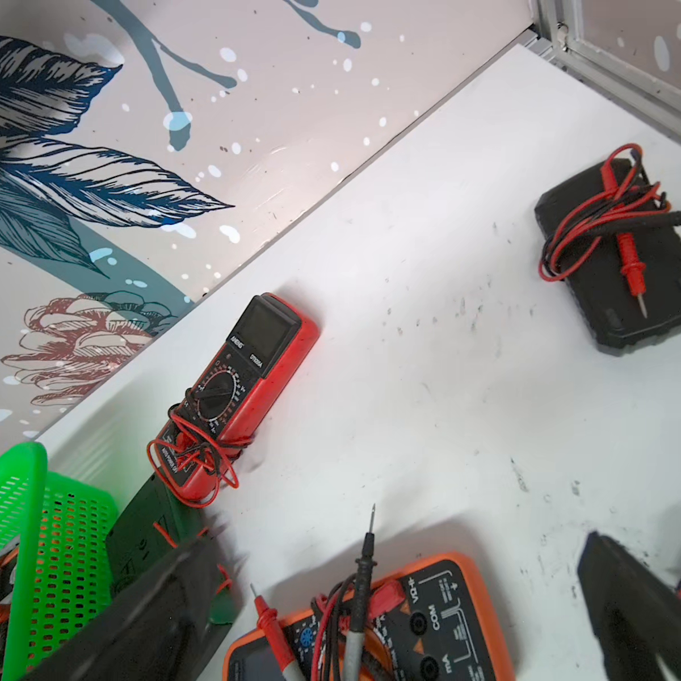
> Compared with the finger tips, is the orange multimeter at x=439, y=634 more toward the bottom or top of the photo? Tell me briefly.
The orange multimeter at x=439, y=634 is nearer the bottom of the photo than the finger tips.
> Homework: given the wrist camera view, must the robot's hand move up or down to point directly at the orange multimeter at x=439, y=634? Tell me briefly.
Down, toward the orange multimeter at x=439, y=634.
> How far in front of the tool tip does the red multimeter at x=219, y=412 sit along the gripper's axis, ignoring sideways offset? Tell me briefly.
Approx. 22.5 cm.
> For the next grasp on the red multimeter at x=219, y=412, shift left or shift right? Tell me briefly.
Easy: left.
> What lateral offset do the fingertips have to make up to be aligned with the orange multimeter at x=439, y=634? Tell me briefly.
From here, 2.3 cm to the right.
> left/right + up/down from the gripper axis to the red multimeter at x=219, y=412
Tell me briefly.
It's 16.5 cm to the left and 13.1 cm down.
